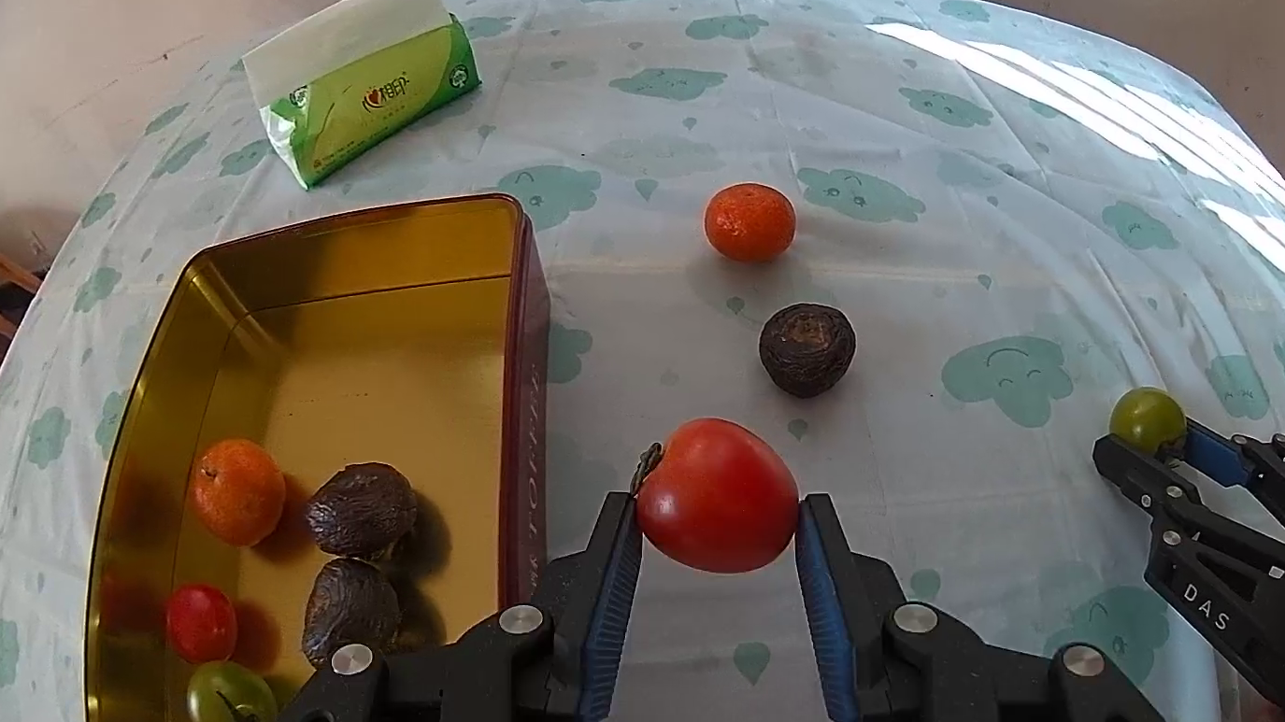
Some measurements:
Operator: If I tell someone to run a cable straight from the camera to one object, which needs more cable, the wrinkled dark fruit at pixel column 808, row 341 or the round red tomato at pixel column 715, row 505?
Robot: The wrinkled dark fruit
Operator: Sorting the wrinkled dark fruit at pixel column 808, row 341 and the round red tomato at pixel column 715, row 505 by pixel row counted from the top, smallest first, which ends up first in the list: the wrinkled dark fruit at pixel column 808, row 341 or the round red tomato at pixel column 715, row 505?
Robot: The wrinkled dark fruit
